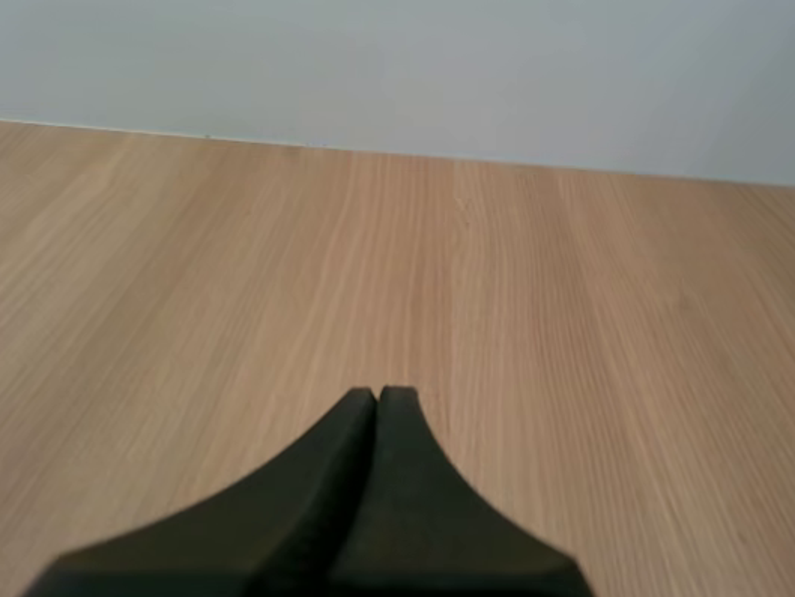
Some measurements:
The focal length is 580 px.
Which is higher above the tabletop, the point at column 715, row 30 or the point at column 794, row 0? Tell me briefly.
It's the point at column 794, row 0.
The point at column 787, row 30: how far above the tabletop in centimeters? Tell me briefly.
Its height is 12.5 centimetres.
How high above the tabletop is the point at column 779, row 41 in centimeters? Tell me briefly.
It's 11.7 centimetres up.
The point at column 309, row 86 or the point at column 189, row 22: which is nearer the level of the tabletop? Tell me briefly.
It's the point at column 309, row 86.
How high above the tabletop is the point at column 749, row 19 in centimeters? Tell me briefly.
Its height is 13.0 centimetres.
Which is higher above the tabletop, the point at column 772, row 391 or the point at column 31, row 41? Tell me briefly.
It's the point at column 31, row 41.
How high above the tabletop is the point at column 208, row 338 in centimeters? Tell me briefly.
It's 0.0 centimetres up.
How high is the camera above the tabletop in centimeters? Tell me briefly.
The camera is at 22.4 centimetres.
